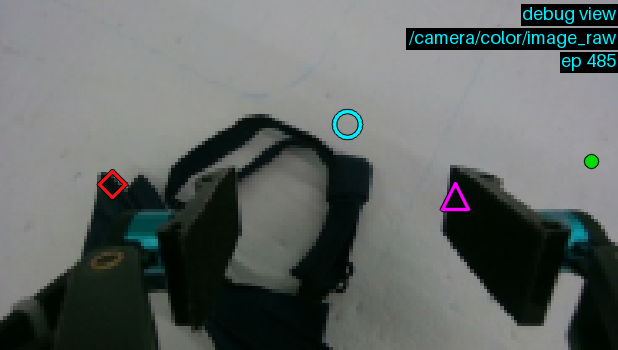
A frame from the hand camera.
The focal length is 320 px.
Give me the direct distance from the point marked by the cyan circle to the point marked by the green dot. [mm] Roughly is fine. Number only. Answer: 111
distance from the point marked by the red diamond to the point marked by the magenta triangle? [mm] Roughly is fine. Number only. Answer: 118
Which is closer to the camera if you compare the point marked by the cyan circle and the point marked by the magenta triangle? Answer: point marked by the magenta triangle
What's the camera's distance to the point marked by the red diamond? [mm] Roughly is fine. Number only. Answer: 116
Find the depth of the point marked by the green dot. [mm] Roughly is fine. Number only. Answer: 142
